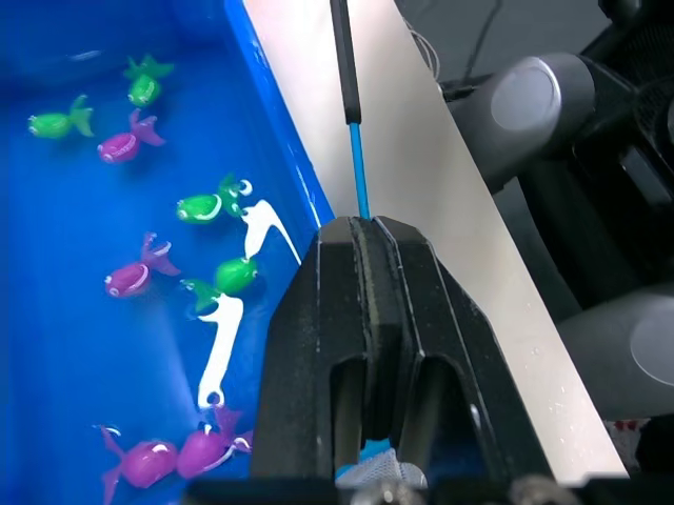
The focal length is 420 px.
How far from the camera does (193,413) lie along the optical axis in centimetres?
19.5

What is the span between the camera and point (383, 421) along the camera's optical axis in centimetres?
6.5

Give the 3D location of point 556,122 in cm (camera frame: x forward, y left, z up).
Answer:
(37.7, -20.4, 11.9)

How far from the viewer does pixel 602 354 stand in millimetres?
356

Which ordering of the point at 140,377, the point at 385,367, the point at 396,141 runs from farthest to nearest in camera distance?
the point at 396,141
the point at 140,377
the point at 385,367

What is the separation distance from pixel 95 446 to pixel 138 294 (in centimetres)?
7.4

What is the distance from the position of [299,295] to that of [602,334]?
386mm

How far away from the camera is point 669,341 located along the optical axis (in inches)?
12.28

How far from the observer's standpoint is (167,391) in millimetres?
201

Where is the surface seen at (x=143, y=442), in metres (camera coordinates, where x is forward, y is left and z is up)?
(0.189, 0.088, -0.088)

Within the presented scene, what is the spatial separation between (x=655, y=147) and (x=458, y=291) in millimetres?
364

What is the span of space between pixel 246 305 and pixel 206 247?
0.131 ft

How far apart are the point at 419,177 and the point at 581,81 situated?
0.735ft

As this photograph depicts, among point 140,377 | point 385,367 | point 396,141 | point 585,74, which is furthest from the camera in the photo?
point 585,74

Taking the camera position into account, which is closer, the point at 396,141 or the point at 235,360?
the point at 235,360

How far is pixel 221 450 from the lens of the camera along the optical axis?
18.6 centimetres

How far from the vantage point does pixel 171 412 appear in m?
0.196

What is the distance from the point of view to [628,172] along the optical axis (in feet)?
1.163

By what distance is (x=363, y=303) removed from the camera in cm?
6.2

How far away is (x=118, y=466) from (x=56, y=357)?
2.58 inches

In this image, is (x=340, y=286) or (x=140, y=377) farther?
(x=140, y=377)

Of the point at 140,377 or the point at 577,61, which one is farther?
the point at 577,61

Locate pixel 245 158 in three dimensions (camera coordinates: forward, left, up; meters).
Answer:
(0.248, 0.053, 0.056)
